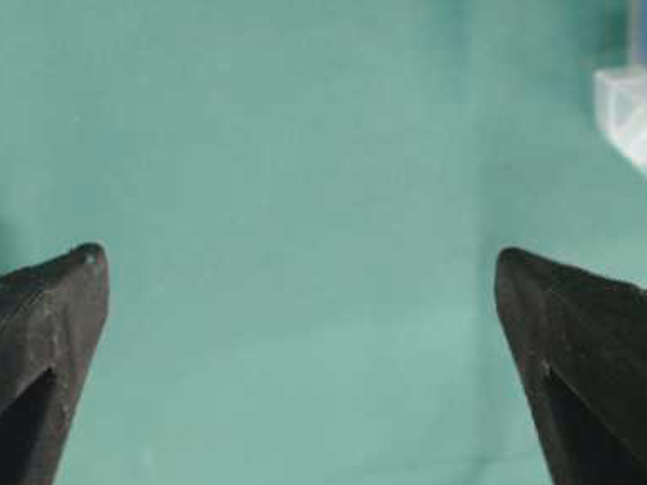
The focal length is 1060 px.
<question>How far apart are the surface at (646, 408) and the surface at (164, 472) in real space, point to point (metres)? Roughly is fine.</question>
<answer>They're about 0.36 m apart.</answer>
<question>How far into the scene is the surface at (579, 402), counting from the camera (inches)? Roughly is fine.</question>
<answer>About 6 in.</answer>
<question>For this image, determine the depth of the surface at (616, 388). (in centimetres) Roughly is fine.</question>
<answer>I'd estimate 12 cm.</answer>
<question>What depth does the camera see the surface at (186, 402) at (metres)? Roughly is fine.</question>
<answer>0.43 m or so.</answer>
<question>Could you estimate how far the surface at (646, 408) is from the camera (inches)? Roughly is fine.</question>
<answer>The depth is 4 in.</answer>
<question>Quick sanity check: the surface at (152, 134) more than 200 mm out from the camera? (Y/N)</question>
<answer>Y.</answer>
